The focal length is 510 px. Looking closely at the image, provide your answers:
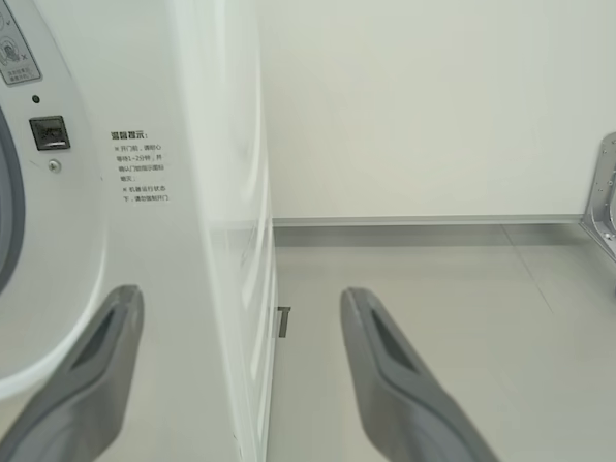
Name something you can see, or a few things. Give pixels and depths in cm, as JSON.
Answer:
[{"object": "washing machine", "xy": [201, 90], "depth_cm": 28.7}, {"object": "grey rubber gasket", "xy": [1, 192], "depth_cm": 28.9}]

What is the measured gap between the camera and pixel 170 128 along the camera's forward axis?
0.262 metres

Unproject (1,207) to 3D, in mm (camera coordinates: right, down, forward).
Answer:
(-193, -16, 295)

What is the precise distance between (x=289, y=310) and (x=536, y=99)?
50.4 centimetres

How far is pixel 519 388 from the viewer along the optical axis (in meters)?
0.689

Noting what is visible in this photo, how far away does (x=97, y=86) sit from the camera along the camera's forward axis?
24.8 centimetres

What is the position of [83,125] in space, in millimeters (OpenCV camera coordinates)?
(-126, -60, 273)

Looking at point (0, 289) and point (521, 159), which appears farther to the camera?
point (521, 159)

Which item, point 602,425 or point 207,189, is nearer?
point 207,189

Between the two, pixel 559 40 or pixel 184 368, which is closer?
pixel 184 368

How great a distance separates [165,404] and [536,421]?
47.3 centimetres

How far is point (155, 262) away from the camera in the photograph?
11.94 inches

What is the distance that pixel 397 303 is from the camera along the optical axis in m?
0.843

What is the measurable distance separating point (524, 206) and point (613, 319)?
9.28 inches

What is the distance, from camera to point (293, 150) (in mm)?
891

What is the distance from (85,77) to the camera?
0.245 metres

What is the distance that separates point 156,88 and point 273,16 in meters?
0.586

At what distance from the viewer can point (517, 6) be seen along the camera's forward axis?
790mm
